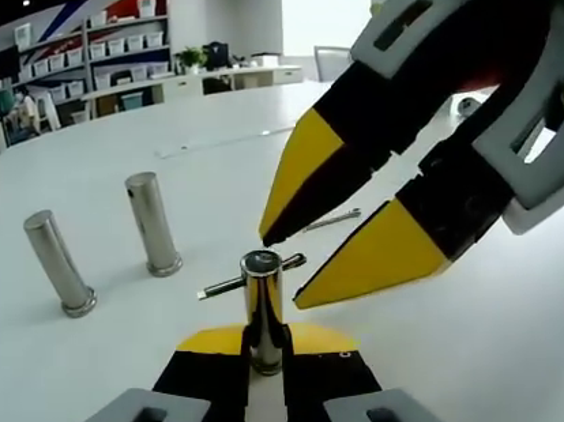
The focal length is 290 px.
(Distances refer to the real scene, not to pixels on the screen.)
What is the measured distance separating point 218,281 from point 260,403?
8.4cm

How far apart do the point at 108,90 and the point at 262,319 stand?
3.517 metres

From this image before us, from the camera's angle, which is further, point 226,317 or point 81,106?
point 81,106

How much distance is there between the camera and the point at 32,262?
171 millimetres

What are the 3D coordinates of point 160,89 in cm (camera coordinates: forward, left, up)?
(255.3, 122.4, 123.7)

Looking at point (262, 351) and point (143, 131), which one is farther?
point (143, 131)

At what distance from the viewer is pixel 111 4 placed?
3520 mm

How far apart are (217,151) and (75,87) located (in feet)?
16.439

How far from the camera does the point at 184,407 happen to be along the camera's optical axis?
0.174 ft

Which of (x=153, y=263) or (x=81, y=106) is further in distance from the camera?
(x=81, y=106)

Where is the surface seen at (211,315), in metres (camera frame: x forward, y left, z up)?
(0.147, 0.037, -0.057)

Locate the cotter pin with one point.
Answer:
[221, 289]

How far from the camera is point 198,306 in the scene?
0.151 metres

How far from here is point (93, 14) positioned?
134.50 inches

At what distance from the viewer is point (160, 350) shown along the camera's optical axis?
124 mm

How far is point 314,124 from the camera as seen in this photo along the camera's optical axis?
8.6 centimetres

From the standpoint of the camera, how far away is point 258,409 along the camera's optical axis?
0.101 m

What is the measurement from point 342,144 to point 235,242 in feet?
0.461
